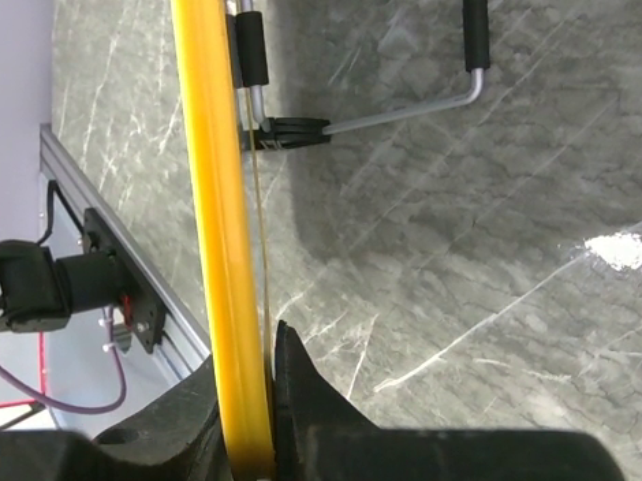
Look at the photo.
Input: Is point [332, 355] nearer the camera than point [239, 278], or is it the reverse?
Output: point [239, 278]
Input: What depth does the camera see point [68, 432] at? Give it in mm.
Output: 32
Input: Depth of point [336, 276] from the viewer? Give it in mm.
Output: 334
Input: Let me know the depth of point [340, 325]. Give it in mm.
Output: 337
